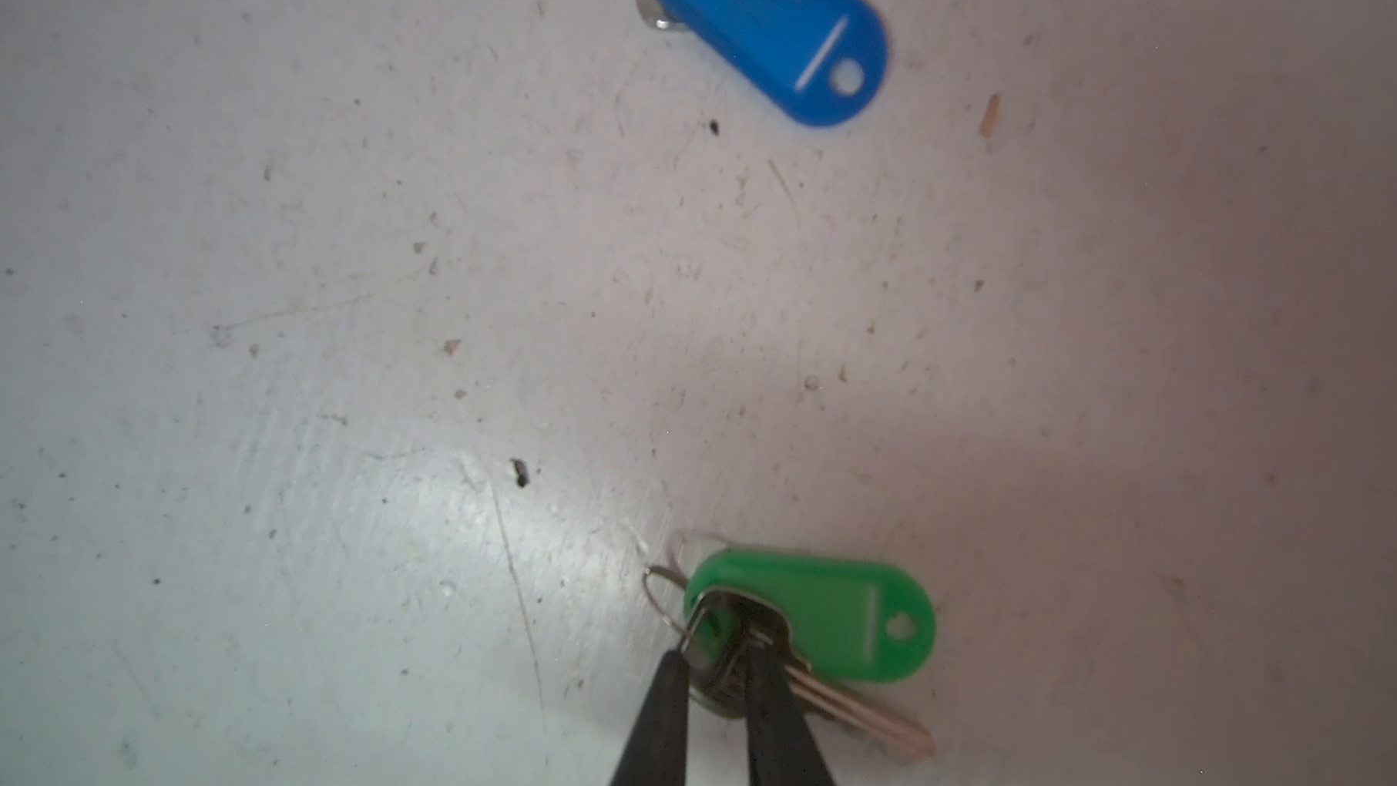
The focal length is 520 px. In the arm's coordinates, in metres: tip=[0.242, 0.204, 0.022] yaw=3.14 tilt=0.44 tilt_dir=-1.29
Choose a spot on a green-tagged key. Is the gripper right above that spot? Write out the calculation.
Green-tagged key: at (826, 611)
Going straight down, the gripper lands at: (710, 649)
Offset right in the picture ≈ 0.023 m
Offset up in the picture ≈ 0.009 m
Picture right, in the arm's axes = (cos(yaw), sin(yaw)) = (cos(3.14), sin(3.14)) = (-1.000, 0.002)
Picture up, in the arm's axes = (-sin(yaw), cos(yaw)) = (-0.002, -1.000)
Move = offset right * picture right + offset up * picture up = 0.023 * (-1.000, 0.002) + 0.009 * (-0.002, -1.000) = (-0.023, -0.009) m
Goal = tip + move = (0.242, 0.204) + (-0.023, -0.009) = (0.219, 0.195) m
Length of the move = sqrt((-0.023)^2 + (-0.009)^2) = 0.025 m
Lined up (within 0.02 m)? 0.025 >= 0.02, so no
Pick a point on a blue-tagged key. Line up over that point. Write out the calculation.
Blue-tagged key: at (768, 10)
Going straight down, the gripper lands at: (710, 649)
Offset right in the picture ≈ 0.012 m
Offset up in the picture ≈ 0.113 m
Picture right, in the arm's axes = (cos(yaw), sin(yaw)) = (cos(3.14), sin(3.14)) = (-1.000, 0.002)
Picture up, in the arm's axes = (-sin(yaw), cos(yaw)) = (-0.002, -1.000)
Move = offset right * picture right + offset up * picture up = 0.012 * (-1.000, 0.002) + 0.113 * (-0.002, -1.000) = (-0.012, -0.113) m
Goal = tip + move = (0.242, 0.204) + (-0.012, -0.113) = (0.230, 0.091) m
Length of the move = sqrt((-0.012)^2 + (-0.113)^2) = 0.114 m
Lined up to begin with (within 0.02 m)? 0.114 >= 0.02, so no
